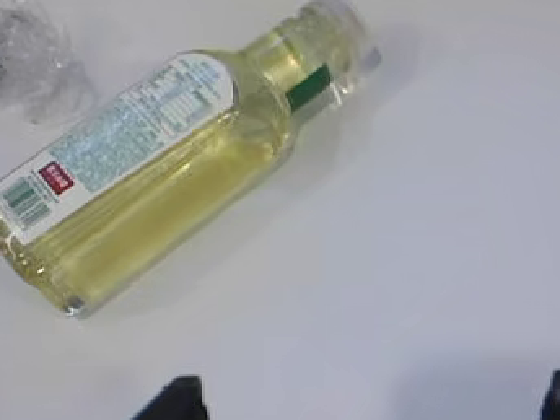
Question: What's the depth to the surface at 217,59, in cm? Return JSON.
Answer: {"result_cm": 38.5}

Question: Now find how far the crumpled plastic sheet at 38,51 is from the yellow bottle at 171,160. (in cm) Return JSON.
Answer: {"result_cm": 14.9}

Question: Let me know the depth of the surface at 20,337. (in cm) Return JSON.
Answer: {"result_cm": 40.5}

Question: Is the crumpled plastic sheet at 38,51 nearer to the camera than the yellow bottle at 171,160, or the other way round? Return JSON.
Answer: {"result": "yellow bottle"}

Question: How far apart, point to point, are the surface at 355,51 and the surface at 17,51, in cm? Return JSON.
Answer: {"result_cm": 19.1}

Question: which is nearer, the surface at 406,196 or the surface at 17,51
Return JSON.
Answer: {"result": "surface at 406,196"}

